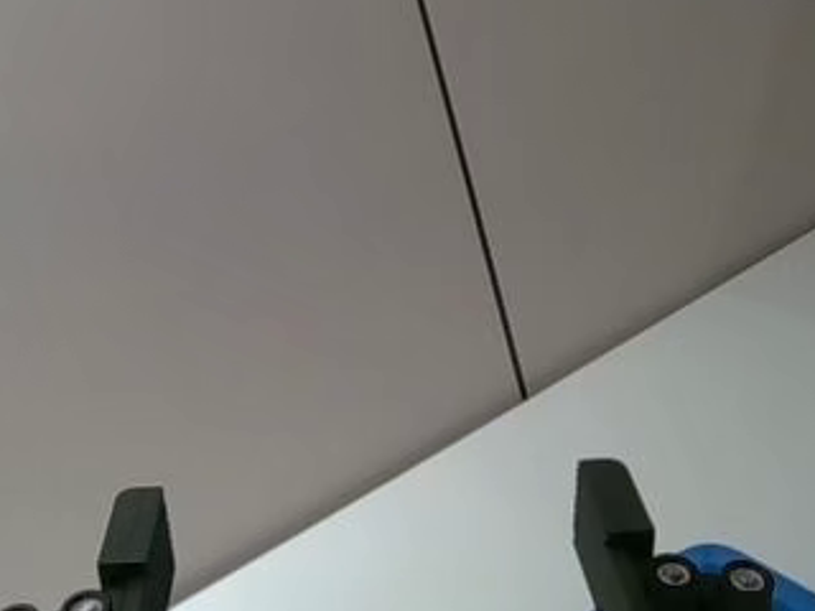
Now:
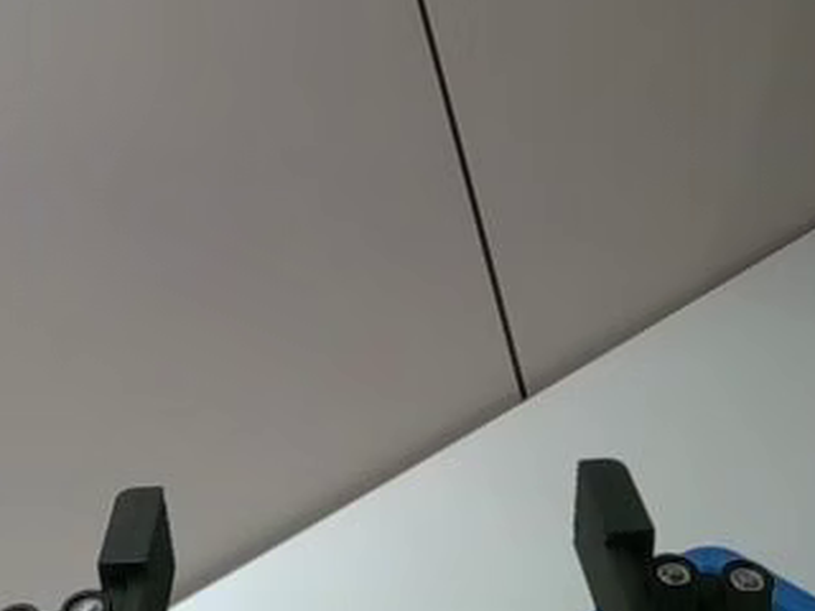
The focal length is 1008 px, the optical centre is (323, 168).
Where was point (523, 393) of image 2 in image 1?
[523, 393]
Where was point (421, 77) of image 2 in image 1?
[421, 77]
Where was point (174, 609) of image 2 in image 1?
[174, 609]
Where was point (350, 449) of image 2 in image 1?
[351, 449]
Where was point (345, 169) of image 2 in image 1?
[345, 169]
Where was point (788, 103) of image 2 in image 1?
[788, 103]
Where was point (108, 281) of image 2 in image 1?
[109, 281]
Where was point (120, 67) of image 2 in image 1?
[121, 68]
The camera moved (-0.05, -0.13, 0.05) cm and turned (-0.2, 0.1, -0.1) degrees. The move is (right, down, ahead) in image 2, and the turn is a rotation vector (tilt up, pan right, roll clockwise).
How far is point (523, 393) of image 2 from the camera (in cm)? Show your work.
In image 1: (523, 393)
Lens distortion: small
Corrected for the turn = (523, 393) rotated by (0.2, -0.1, 0.1) degrees = (521, 390)
Shift in y = 390 - 393 = -3 px, too small to triangulate
Depth ≈ 61.0 cm
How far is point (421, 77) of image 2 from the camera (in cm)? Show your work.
In image 1: (421, 77)
Lens distortion: small
Corrected for the turn = (421, 77) rotated by (0.2, -0.1, 0.1) degrees = (419, 74)
Shift in y = 74 - 77 = -3 px, too small to triangulate
Depth ≈ 54.6 cm
